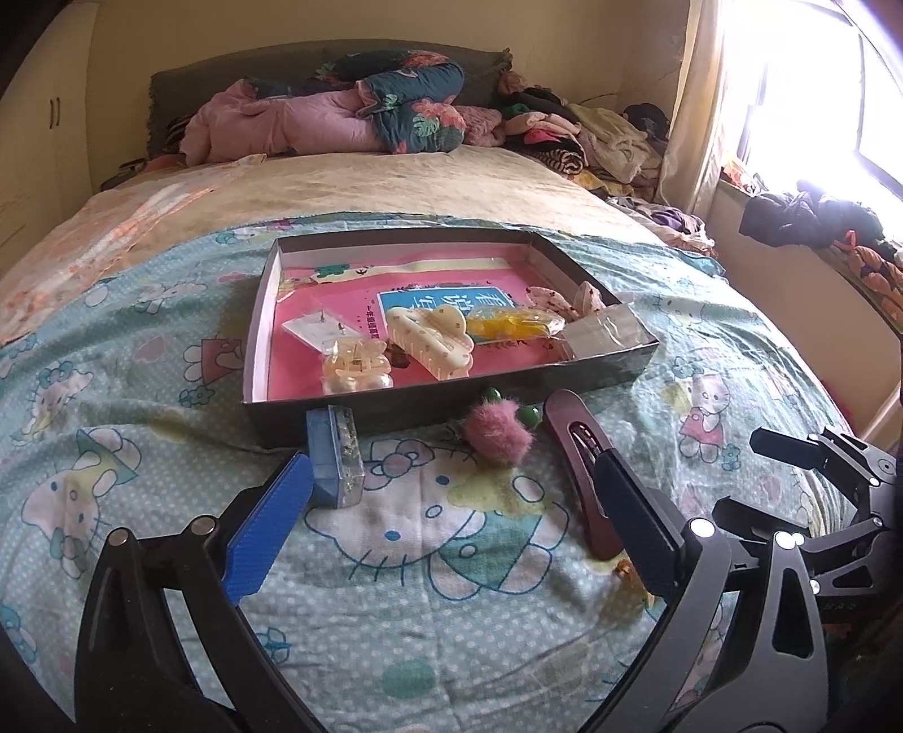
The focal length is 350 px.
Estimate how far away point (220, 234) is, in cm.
36.4
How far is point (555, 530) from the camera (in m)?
0.160
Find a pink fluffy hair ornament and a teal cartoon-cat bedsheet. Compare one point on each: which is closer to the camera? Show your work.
Pink fluffy hair ornament: pixel (496, 428), depth ~ 17.9 cm
Teal cartoon-cat bedsheet: pixel (452, 601), depth ~ 12.9 cm
Depths: 12.9 < 17.9
Closer to the camera: teal cartoon-cat bedsheet
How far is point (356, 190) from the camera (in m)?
0.569
